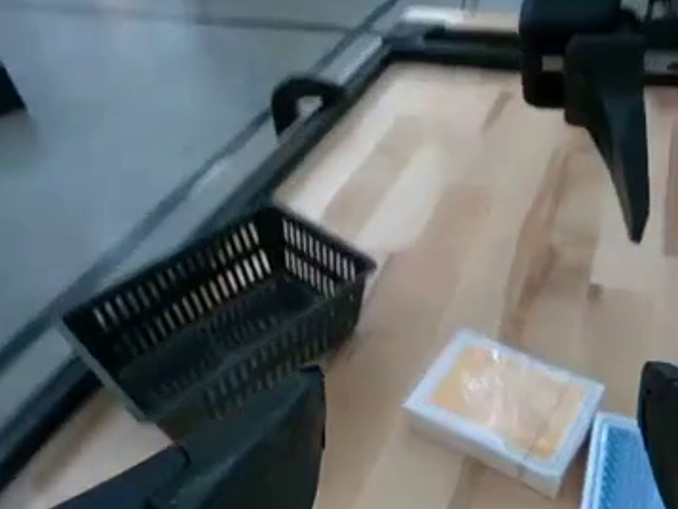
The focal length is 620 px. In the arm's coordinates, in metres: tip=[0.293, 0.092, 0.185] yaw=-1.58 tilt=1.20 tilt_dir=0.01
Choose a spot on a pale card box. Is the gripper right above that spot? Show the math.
Pale card box: pixel (506, 411)
Where the gripper would land: below the picture
Error right in the picture: about 0.018 m
Error up in the picture: about 0.130 m
Picture right, in the arm's axes = (cos(yaw), sin(yaw)) = (cos(-1.58), sin(-1.58)) = (-0.009, -1.000)
Picture up, in the arm's axes = (-sin(yaw), cos(yaw)) = (1.000, -0.009)
Move = error right * picture right + error up * picture up = 0.018 * (-0.009, -1.000) + 0.130 * (1.000, -0.009) = (0.130, -0.019) m
Target = tip + move = (0.293, 0.092) + (0.130, -0.019) = (0.423, 0.073) m
Length of the move = sqrt(0.130^2 + (-0.019)^2) = 0.131 m
Lined up (within 0.02 m)? 0.131 >= 0.02, so no
